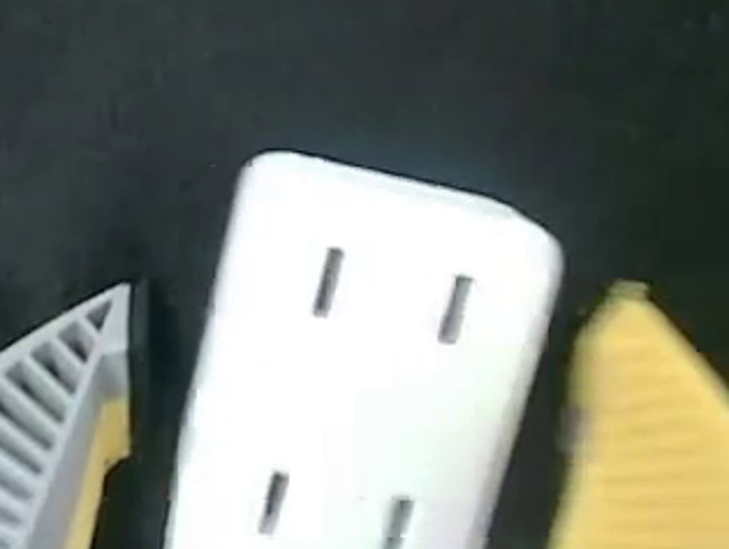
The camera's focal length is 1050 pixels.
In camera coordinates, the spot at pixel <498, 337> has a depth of 0.11 m.
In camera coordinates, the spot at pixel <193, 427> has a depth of 0.11 m.
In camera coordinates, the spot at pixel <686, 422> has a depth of 0.10 m.
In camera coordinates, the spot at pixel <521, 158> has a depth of 0.11 m.
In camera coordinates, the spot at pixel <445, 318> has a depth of 0.11 m.
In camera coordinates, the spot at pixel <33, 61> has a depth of 0.10 m.
